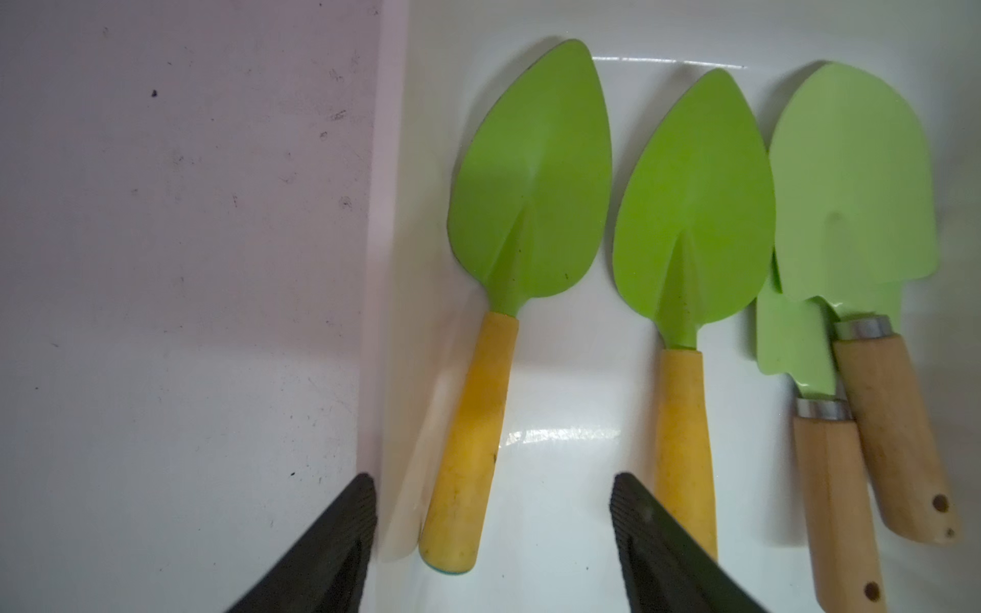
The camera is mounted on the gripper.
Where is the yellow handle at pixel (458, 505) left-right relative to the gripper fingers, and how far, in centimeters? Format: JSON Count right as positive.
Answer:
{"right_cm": -1.3}
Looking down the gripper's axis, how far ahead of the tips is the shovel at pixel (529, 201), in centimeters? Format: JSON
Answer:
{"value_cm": 9.3}
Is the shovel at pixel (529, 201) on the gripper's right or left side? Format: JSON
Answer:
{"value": "right"}
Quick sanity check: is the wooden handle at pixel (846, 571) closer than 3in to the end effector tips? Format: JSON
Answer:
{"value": false}
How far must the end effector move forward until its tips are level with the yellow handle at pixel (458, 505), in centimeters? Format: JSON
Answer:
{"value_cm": 2.5}
